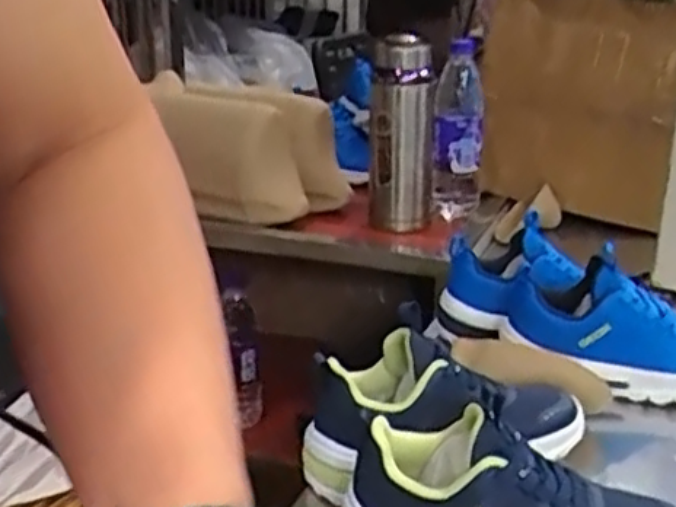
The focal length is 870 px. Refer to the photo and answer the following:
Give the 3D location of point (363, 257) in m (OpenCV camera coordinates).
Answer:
(0.033, 0.005, 1.142)

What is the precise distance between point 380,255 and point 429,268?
9.5 cm

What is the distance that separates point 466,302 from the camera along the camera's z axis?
81.9cm

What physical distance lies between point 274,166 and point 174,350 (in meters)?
0.852

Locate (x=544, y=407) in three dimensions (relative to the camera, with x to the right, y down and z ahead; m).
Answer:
(0.159, 0.119, 0.672)

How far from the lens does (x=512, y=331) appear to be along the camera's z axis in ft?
2.499

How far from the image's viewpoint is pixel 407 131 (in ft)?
3.444

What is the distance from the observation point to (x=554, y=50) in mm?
1221

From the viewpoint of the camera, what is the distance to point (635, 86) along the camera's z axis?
1063 mm

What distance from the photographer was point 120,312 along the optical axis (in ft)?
0.918

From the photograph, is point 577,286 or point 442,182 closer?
point 577,286

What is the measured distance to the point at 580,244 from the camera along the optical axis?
1133 mm

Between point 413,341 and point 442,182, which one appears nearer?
point 413,341

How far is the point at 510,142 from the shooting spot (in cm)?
115.7

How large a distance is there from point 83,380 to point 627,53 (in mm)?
969

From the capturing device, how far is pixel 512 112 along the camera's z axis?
116.3 cm

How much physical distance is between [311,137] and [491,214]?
10.41 inches

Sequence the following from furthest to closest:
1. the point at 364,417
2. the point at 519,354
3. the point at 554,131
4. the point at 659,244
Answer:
the point at 554,131, the point at 659,244, the point at 519,354, the point at 364,417

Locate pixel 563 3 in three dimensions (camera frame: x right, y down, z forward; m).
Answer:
(0.286, -0.317, 1.105)

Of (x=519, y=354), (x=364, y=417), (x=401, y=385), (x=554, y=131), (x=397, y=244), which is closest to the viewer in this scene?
(x=364, y=417)

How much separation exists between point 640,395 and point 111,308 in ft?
1.880

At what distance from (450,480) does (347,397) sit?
102 mm

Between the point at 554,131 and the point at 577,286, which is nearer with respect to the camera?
the point at 577,286
